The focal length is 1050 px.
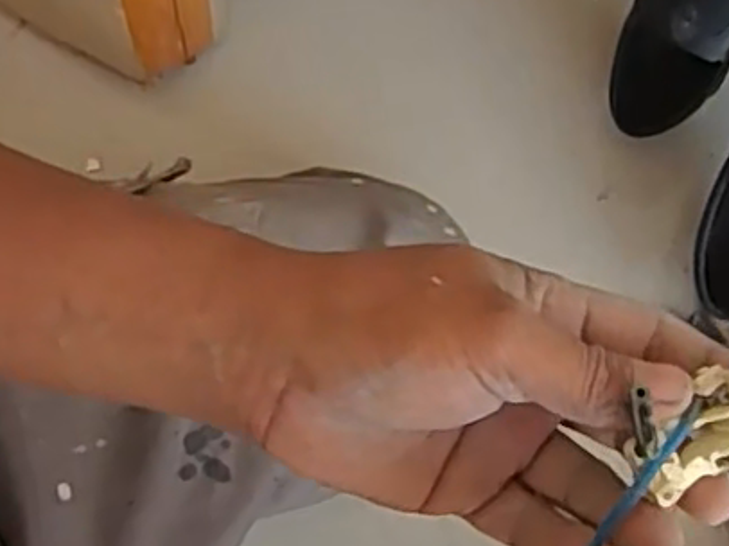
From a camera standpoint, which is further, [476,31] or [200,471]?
[476,31]

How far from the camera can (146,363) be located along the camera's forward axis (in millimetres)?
312

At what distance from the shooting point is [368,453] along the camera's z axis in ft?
1.010

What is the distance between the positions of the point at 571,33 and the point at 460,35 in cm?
9.4

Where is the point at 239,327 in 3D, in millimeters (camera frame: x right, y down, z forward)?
(-34, 15, 298)

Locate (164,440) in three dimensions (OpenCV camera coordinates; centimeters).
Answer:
(-9.2, 7.8, 49.7)

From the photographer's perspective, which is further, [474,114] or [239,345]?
[474,114]

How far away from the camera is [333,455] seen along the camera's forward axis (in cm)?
30.5

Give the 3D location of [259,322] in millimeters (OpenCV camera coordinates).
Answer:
(-29, 14, 295)

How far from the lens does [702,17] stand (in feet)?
1.988

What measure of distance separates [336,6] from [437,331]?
0.649 meters

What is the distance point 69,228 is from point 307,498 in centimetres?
32.0

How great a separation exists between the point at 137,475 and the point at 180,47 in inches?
15.06

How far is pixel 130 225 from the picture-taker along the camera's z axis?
0.317 metres

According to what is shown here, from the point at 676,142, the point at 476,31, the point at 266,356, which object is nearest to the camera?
the point at 266,356

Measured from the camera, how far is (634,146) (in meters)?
0.767

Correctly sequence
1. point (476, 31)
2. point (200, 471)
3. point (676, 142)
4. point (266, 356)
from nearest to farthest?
1. point (266, 356)
2. point (200, 471)
3. point (676, 142)
4. point (476, 31)

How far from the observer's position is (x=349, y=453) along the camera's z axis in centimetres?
30.5

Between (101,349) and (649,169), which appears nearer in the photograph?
(101,349)

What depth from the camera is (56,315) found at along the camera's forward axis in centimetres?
31.2

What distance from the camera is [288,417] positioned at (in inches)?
11.74

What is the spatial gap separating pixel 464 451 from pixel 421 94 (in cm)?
57.6

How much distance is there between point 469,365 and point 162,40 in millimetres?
542
